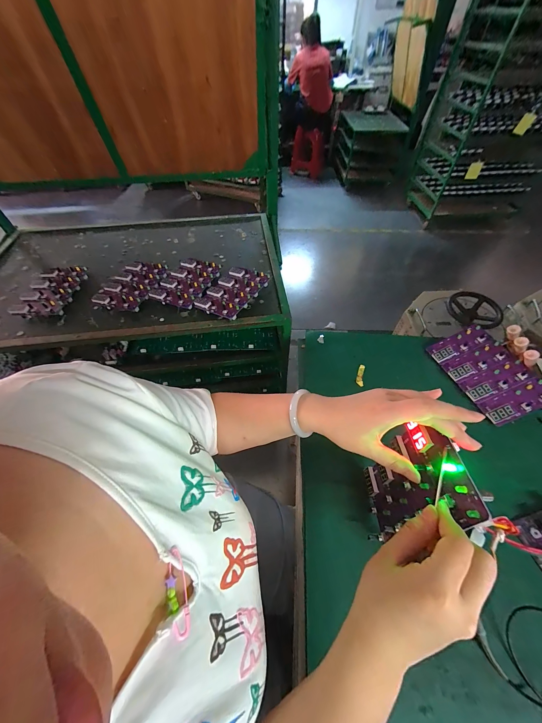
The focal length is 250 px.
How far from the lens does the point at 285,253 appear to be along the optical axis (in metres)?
2.224

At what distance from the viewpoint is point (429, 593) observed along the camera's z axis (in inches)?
7.34

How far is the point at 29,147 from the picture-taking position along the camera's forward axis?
658 millimetres

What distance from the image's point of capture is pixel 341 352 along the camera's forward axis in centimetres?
59.0

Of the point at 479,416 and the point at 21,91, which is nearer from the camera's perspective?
the point at 479,416

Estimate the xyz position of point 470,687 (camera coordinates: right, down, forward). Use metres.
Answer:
(0.223, 0.363, 0.284)

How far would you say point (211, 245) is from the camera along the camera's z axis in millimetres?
817

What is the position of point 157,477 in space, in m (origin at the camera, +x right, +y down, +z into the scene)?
(-0.104, 0.106, 0.233)

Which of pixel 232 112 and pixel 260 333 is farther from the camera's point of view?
pixel 232 112

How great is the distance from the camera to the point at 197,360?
69.8 centimetres

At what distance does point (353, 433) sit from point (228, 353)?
477mm

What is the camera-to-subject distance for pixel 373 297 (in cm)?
190.2

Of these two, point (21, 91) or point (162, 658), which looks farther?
point (21, 91)

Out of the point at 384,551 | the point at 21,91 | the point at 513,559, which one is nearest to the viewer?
the point at 384,551

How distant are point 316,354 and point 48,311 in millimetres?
646

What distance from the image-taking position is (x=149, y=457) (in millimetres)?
236

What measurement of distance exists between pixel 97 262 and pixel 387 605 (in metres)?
0.955

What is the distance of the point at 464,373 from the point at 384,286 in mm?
1645

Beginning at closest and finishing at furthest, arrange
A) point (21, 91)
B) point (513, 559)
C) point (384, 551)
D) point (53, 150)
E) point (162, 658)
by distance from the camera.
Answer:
1. point (162, 658)
2. point (384, 551)
3. point (513, 559)
4. point (21, 91)
5. point (53, 150)

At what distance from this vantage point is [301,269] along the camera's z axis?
2093mm

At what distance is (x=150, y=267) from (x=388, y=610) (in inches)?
31.32

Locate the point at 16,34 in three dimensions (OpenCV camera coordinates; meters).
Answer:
(-0.442, -0.568, 0.442)

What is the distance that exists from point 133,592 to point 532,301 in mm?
1258
